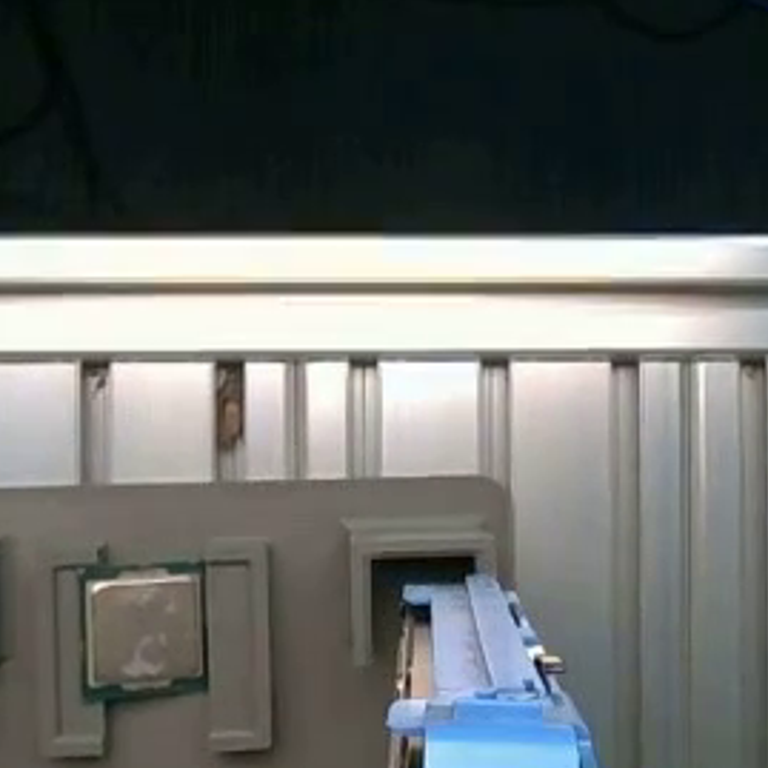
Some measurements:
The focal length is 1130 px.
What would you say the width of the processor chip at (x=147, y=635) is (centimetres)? To fit around the processor chip at (x=147, y=635), the fingers should spread 3 centimetres.
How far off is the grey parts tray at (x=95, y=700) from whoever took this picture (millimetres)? In camera coordinates, the grey parts tray at (x=95, y=700) has a depth of 319 millimetres.
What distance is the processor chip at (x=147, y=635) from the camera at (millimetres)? The processor chip at (x=147, y=635) lies at roughly 320 millimetres from the camera.
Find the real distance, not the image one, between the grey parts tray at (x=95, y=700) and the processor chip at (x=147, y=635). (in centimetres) Between the grey parts tray at (x=95, y=700) and the processor chip at (x=147, y=635), the distance is 2 centimetres.
